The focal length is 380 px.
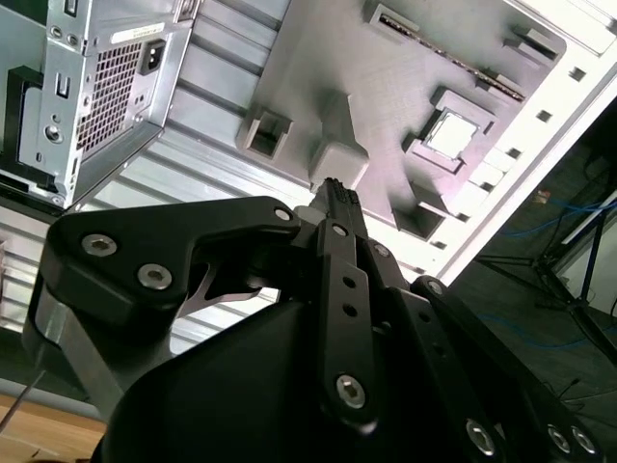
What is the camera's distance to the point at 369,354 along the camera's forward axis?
7.6cm

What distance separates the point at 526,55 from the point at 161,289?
0.336 metres

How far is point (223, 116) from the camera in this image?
1.163 ft

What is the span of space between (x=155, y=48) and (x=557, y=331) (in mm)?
1922

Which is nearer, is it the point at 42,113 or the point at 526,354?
the point at 42,113

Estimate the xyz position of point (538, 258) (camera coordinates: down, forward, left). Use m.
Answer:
(0.102, 1.342, -0.819)

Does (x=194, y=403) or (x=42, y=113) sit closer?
(x=194, y=403)

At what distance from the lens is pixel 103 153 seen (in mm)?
273

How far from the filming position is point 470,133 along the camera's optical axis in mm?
335

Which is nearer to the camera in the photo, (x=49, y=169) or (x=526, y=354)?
(x=49, y=169)

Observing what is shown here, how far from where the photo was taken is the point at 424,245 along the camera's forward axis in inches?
16.70

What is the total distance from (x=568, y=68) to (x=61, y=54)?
1.220 feet

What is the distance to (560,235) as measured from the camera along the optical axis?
1.381 m

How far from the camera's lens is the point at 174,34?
0.306 metres

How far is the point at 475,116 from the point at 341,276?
29.3cm

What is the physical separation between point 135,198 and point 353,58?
0.858ft

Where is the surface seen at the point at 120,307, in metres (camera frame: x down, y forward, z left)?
(0.014, 0.069, 0.034)

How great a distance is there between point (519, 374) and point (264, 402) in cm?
6.8

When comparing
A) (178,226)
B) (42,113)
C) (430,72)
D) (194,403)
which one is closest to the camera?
(194,403)

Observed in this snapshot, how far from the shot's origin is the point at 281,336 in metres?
0.078

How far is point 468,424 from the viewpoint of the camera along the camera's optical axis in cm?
6.7

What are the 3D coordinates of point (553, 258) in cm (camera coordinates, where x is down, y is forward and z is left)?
(10.4, 133.2, -86.8)

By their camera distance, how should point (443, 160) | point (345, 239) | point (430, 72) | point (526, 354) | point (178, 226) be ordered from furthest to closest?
point (526, 354) → point (443, 160) → point (430, 72) → point (345, 239) → point (178, 226)
